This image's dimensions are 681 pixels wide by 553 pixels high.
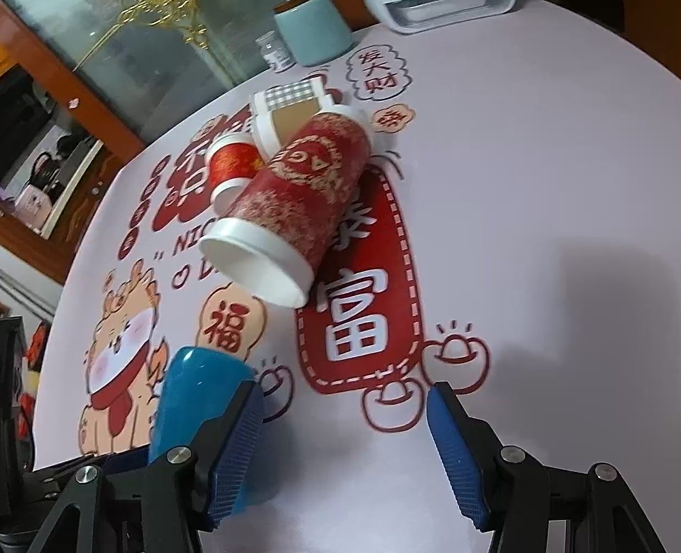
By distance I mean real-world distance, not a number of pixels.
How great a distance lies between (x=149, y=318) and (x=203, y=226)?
12.8cm

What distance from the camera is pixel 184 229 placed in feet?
1.332

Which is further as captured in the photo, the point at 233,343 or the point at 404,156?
the point at 404,156

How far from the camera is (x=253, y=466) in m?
0.207

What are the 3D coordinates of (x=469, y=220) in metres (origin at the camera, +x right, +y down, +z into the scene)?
(0.096, -0.043, 0.238)

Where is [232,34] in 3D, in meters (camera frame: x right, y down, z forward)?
(-0.248, -0.567, 0.602)

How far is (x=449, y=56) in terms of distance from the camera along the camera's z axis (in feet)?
1.247

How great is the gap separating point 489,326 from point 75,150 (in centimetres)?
214.5

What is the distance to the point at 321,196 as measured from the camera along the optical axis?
0.233 metres

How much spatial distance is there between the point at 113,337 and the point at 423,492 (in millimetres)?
411

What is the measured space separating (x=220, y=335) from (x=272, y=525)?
166 millimetres

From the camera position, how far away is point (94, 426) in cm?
30.8

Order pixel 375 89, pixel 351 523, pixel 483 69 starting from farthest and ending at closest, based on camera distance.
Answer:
pixel 375 89, pixel 483 69, pixel 351 523

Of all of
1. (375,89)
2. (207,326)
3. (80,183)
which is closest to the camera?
(207,326)

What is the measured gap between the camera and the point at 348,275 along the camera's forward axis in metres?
0.257

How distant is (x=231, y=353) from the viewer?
10.49 inches

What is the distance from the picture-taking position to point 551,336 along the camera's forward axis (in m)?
0.173

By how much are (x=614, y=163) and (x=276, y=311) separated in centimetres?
32.1

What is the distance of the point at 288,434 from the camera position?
21.0 cm

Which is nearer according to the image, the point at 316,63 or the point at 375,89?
the point at 375,89

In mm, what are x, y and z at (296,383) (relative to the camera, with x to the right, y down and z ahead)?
(-31, 75, 228)

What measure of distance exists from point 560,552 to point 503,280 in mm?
176

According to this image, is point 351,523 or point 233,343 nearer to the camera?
point 351,523
